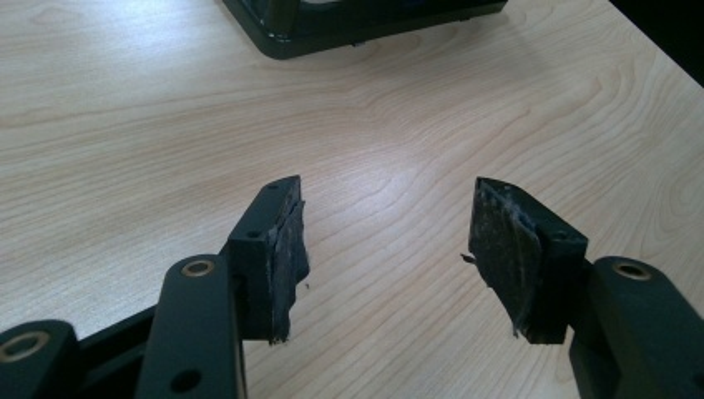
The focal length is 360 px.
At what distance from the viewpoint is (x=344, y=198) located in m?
0.182

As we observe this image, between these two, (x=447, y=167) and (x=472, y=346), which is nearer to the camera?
(x=472, y=346)

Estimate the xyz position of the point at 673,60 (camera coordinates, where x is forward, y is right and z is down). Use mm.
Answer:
(487, 440, -188)

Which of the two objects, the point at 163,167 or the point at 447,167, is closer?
the point at 163,167

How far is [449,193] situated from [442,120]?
58mm

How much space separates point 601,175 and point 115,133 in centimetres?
31.8

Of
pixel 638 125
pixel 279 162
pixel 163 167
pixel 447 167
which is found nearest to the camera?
pixel 163 167

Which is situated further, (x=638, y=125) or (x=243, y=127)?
(x=638, y=125)

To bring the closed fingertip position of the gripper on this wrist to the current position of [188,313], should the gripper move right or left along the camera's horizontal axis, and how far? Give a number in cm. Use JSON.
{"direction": "left", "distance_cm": 3.7}

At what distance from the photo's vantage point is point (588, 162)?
0.907 ft

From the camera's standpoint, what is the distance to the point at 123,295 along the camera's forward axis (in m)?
0.129

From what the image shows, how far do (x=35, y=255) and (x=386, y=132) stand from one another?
171 millimetres

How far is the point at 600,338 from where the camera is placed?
6.7 centimetres

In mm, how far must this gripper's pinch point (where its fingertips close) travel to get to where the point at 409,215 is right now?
81

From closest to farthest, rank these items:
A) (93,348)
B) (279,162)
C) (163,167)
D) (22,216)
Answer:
(93,348), (22,216), (163,167), (279,162)

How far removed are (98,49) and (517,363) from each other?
25.4 cm

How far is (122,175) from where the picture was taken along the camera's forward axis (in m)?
0.149

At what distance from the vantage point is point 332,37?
0.747 ft

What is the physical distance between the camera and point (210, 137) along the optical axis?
0.173 metres

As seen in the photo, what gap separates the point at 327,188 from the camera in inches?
7.13

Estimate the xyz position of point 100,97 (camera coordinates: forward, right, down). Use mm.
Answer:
(163, -114, -46)

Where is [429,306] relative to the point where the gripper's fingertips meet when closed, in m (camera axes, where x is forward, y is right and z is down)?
(0.056, 0.026, 0.044)

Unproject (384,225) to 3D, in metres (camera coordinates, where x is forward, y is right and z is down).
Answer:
(0.182, 0.017, 0.013)

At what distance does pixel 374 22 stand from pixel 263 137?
5.00 inches

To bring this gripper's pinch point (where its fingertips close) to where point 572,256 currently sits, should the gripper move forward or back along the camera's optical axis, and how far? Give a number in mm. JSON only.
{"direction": "back", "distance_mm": 42}

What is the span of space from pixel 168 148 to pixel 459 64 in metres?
0.221

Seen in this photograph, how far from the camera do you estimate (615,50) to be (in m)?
0.407
